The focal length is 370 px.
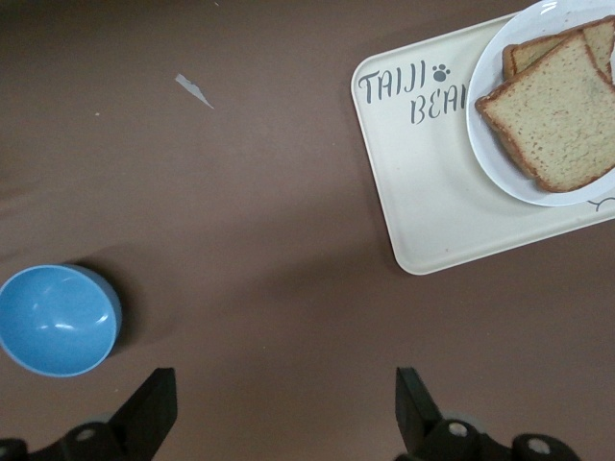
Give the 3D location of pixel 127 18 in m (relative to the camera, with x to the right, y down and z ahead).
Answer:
(-0.204, -0.241, 0.411)

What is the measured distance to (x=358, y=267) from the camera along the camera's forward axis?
0.468 metres

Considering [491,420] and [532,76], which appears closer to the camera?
[532,76]

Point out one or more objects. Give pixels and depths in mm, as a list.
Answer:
- plate [491,163]: 422 mm
- tray [432,202]: 454 mm

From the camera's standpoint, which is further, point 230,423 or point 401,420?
point 230,423

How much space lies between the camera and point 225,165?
1.449 ft

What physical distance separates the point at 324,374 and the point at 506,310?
0.252 meters

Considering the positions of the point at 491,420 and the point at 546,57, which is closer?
the point at 546,57

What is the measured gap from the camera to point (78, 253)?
456 millimetres

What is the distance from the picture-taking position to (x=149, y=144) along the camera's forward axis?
435mm

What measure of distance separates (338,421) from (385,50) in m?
0.475

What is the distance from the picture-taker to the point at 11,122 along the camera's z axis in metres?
0.428

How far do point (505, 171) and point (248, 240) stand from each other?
315mm

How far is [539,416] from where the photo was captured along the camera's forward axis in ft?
1.666

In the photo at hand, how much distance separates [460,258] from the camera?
0.466 m

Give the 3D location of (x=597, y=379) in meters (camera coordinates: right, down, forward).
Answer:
(0.387, 0.196, 0.499)

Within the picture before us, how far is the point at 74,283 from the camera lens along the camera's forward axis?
0.446 metres

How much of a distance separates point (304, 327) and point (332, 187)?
0.181 meters
